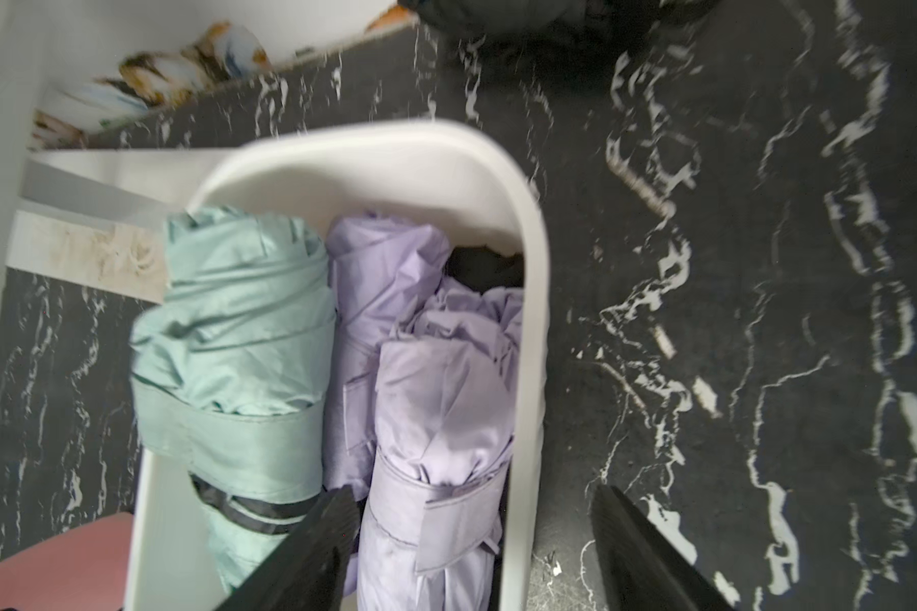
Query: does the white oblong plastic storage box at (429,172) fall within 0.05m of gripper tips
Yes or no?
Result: No
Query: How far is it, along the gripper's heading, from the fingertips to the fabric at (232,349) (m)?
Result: 0.035m
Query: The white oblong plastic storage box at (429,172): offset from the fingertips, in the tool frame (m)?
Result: Left 0.020m, then up 0.072m, then forward 0.085m
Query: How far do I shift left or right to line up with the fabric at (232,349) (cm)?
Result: Left 8.3cm
